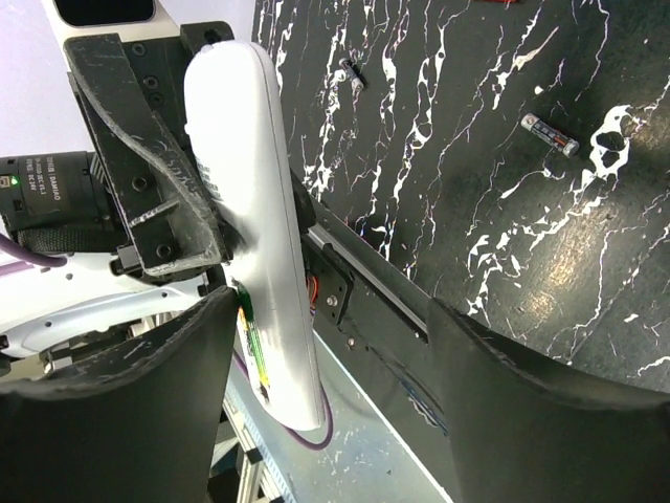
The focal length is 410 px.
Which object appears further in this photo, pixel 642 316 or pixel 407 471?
pixel 407 471

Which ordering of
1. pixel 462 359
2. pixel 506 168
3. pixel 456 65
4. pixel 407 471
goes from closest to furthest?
pixel 462 359 < pixel 506 168 < pixel 456 65 < pixel 407 471

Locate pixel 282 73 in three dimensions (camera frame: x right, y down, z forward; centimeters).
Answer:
(-7.8, -24.8, 55.6)

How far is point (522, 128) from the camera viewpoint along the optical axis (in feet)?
0.97

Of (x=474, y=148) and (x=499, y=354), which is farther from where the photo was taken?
(x=474, y=148)

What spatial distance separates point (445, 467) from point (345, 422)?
0.17m

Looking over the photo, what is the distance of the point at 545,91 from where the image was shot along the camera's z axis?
11.02 inches

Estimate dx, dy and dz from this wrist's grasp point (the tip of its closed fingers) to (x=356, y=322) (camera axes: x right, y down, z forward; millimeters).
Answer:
(22, 59, 336)

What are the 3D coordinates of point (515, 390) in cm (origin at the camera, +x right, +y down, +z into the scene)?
(3.5, 2.7, 8.1)

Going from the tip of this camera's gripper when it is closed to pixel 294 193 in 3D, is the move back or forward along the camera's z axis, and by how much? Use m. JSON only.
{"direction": "back", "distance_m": 0.023}

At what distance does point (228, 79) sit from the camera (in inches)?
4.20

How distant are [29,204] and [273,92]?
18.7 centimetres

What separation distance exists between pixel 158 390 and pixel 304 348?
0.210ft

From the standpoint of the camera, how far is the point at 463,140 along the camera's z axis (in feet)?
1.11

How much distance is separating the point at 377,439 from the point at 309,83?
1.443ft

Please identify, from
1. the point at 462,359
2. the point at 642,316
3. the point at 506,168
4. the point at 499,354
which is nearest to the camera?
the point at 499,354

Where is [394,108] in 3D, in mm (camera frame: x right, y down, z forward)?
(53, -143, 397)

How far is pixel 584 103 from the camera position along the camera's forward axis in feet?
0.86

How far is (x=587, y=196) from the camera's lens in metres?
0.27

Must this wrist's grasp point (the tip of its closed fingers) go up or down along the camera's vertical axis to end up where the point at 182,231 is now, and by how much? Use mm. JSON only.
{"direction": "up", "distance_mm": 30}

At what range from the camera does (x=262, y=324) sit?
0.457 ft

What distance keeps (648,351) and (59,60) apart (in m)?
0.71

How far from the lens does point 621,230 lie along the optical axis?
0.834 ft

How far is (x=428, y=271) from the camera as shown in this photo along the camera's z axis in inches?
15.31

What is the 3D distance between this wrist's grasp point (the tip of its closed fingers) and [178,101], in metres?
0.12

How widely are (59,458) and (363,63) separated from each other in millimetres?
437

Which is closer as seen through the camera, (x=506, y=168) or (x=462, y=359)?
(x=462, y=359)
